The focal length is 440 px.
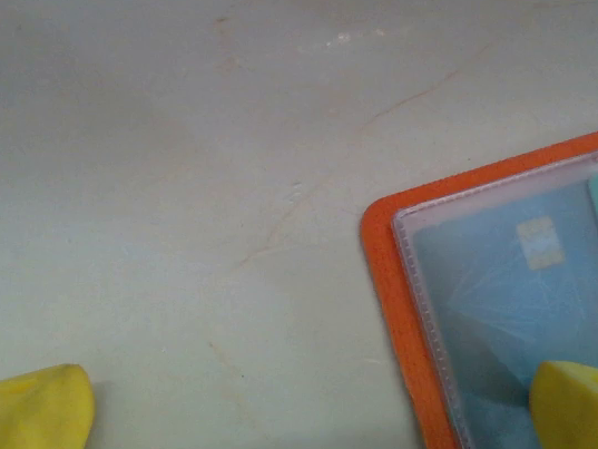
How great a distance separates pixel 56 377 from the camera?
0.085m

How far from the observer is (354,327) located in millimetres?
101

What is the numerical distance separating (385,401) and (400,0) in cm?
9.7

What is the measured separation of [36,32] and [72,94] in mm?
19

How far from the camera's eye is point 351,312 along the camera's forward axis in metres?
0.102

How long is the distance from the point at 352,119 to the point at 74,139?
6.8cm

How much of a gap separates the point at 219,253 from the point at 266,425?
41 millimetres

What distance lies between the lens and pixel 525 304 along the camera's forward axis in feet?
0.329

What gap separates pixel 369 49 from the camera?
0.107 metres

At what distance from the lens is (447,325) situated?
0.329 feet

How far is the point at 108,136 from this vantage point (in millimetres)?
106

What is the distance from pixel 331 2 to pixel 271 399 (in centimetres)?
9.7

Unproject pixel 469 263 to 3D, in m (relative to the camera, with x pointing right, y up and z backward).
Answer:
(0.040, -0.009, -0.102)

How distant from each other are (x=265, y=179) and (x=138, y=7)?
0.178 ft

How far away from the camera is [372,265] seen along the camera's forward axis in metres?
0.102

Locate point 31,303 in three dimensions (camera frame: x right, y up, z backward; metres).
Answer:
(-0.063, -0.019, -0.102)

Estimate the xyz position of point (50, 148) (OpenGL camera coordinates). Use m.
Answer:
(-0.060, 0.018, -0.106)

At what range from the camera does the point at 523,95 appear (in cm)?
10.6
